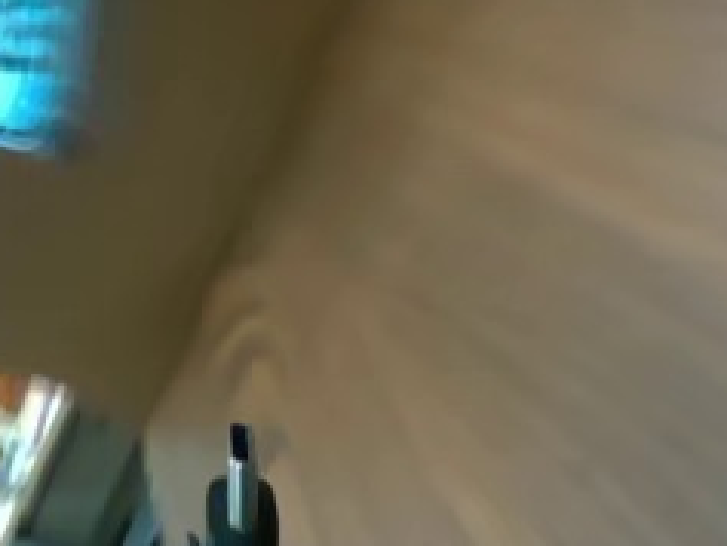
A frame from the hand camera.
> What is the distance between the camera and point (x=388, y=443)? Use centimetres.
55.3
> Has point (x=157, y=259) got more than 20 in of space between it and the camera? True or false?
True
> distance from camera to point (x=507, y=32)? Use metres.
0.610
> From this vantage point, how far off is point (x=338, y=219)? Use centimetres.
74.0
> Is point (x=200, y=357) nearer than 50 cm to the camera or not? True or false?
False
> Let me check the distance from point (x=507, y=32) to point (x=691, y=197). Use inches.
9.2
